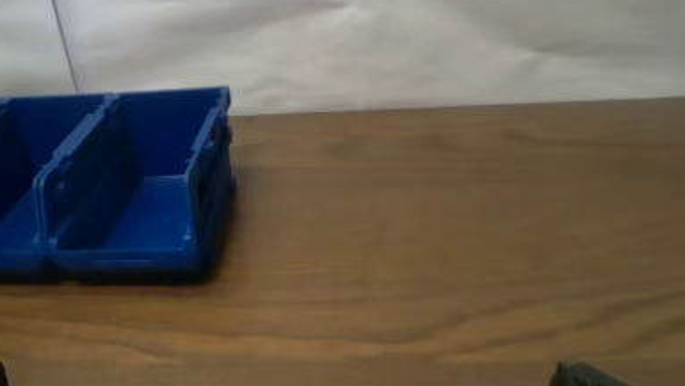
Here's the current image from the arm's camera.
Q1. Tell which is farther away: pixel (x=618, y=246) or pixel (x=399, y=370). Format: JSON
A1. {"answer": "pixel (x=618, y=246)"}

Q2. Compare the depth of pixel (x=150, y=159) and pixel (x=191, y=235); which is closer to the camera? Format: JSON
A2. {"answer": "pixel (x=191, y=235)"}

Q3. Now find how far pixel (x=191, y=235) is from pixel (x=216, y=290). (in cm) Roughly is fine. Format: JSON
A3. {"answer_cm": 5}

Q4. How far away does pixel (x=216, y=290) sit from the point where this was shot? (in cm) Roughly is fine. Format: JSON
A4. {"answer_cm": 38}

